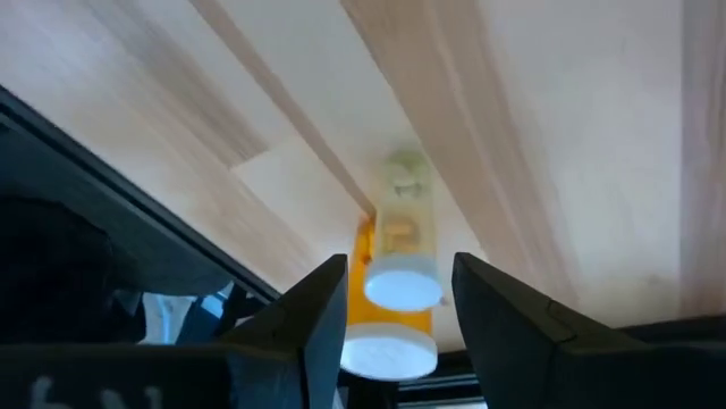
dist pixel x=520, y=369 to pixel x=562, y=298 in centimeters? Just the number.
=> 19.1
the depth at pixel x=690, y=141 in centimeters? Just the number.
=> 14.1
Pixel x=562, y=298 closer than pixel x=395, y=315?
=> no
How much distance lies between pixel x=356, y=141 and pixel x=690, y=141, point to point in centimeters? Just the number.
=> 13.0
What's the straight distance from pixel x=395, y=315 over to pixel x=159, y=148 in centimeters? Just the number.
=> 12.8
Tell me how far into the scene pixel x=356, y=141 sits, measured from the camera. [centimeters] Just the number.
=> 15.5
